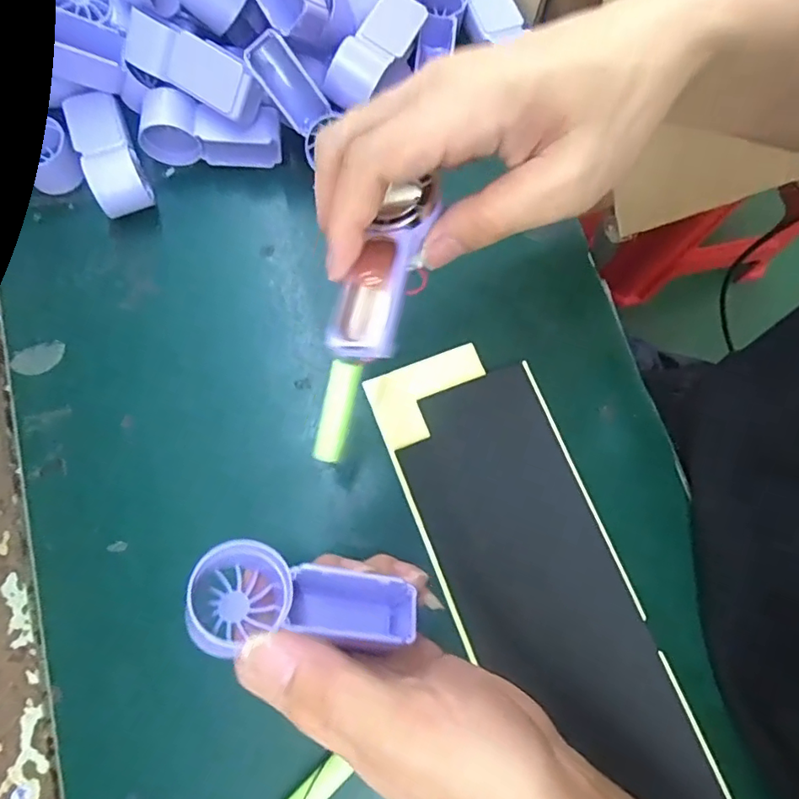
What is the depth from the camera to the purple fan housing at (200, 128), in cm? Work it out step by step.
Edge pixels: (139, 121), (281, 148)
Real size across the line of sight ≈ 9.8 cm
Size in the image = √((281 − 139)² + (148 − 121)²) = 145 px
Focal length ≈ 540 px
Distance = focal length × real size ÷ size in the image = 540 × 9.8 ÷ 145 = 36.5 cm
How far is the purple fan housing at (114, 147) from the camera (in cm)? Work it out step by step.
Edge pixels: (82, 93), (130, 214)
Real size across the line of sight ≈ 8.8 cm
Size in the image = √((130 − 82)² + (214 − 93)²) = 130 px
Distance = focal length × real size ÷ size in the image = 540 × 8.8 ÷ 130 = 36.6 cm
